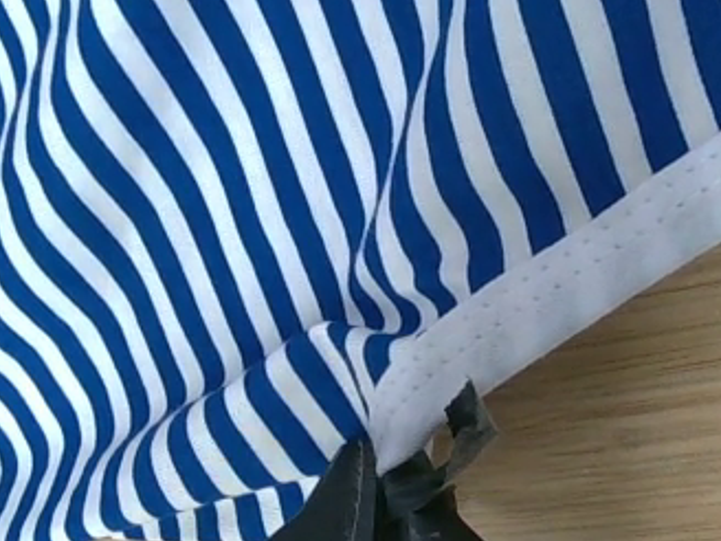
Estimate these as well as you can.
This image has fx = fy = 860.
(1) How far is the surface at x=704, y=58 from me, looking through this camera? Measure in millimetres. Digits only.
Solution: 115
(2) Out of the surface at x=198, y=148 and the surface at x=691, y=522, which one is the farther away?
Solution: surface at x=198, y=148
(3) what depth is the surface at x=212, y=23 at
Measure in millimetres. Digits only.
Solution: 147
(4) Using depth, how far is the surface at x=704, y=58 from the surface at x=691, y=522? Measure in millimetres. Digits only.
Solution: 70
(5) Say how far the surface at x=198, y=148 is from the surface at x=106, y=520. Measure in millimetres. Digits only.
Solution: 78
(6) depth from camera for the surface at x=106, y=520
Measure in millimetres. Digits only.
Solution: 173
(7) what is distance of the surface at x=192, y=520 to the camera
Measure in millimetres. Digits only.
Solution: 165
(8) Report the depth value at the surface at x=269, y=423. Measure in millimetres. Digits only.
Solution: 151
